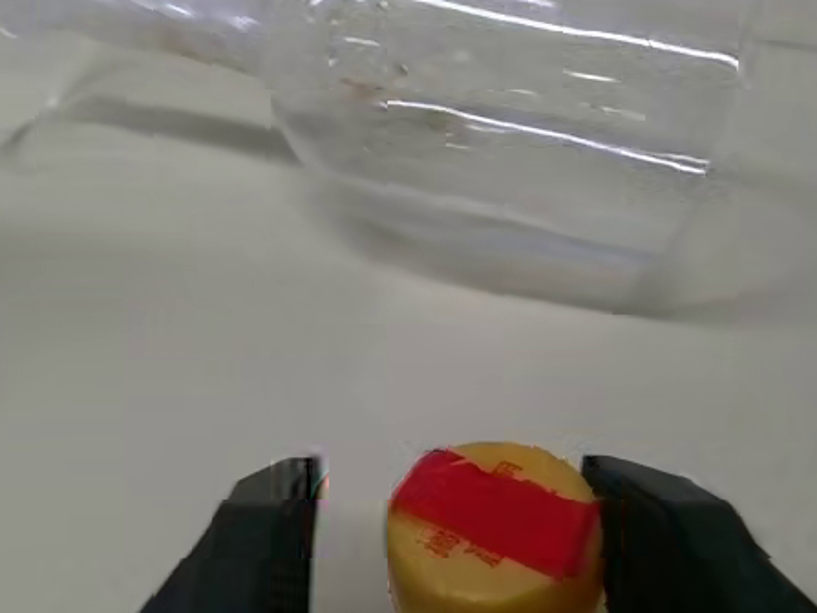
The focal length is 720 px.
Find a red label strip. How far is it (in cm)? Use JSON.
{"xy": [540, 529], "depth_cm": 8.9}
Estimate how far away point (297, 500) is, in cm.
8.5
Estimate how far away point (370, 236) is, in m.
0.173
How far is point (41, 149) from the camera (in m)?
0.202
